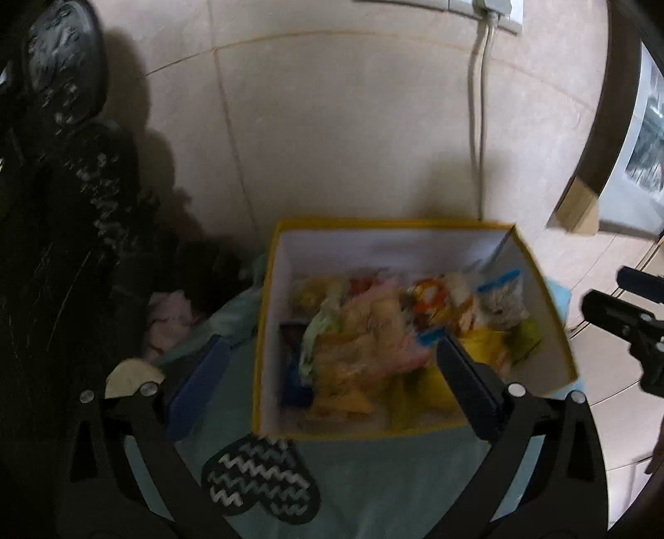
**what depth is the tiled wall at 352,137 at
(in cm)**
approximately 24 cm

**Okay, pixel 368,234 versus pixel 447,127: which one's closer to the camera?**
pixel 447,127

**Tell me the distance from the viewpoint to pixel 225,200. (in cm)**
approximately 30 cm

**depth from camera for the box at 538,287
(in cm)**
approximately 24 cm

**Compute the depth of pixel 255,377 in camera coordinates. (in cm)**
approximately 18 cm

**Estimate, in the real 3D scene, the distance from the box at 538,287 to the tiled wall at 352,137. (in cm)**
approximately 28 cm

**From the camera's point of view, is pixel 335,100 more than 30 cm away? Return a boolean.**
false

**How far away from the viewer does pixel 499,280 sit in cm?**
approximately 28 cm

